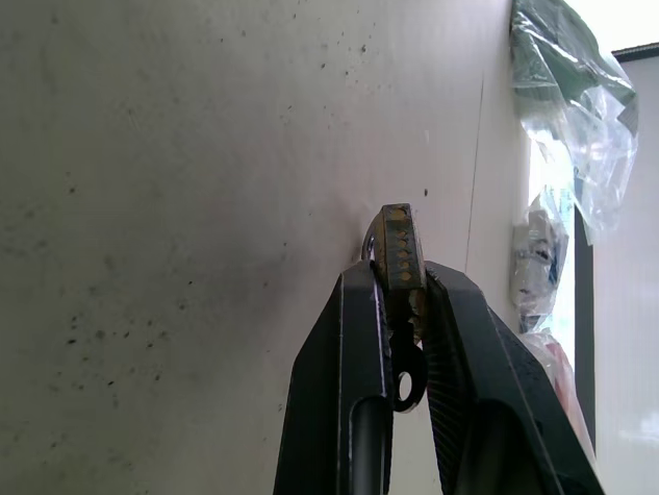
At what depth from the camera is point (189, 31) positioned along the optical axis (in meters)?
0.078

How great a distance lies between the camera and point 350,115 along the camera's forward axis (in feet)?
0.452

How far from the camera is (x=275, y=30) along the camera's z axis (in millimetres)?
103

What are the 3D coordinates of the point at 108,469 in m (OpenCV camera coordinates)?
(-0.037, 0.037, 0.067)

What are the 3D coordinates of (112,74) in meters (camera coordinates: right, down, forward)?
(-0.035, -0.028, 0.065)

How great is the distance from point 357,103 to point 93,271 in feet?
0.346

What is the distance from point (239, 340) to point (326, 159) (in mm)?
61

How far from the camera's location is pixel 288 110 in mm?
108

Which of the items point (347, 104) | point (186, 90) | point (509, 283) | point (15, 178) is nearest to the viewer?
point (15, 178)

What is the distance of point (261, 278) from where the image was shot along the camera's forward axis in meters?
0.100

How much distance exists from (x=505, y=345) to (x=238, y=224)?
0.059m

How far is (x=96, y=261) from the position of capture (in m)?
0.064

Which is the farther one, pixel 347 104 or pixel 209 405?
pixel 347 104

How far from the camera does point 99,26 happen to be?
6.3cm

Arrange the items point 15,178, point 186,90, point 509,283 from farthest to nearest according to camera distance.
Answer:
point 509,283
point 186,90
point 15,178

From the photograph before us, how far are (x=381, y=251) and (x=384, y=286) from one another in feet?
0.039

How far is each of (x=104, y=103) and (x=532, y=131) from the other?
513 millimetres

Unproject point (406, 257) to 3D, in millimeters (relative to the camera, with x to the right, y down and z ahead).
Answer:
(17, 2, 89)

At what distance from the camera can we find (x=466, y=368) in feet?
0.197

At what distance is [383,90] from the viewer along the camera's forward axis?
0.158m

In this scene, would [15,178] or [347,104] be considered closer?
[15,178]

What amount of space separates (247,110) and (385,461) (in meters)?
0.076
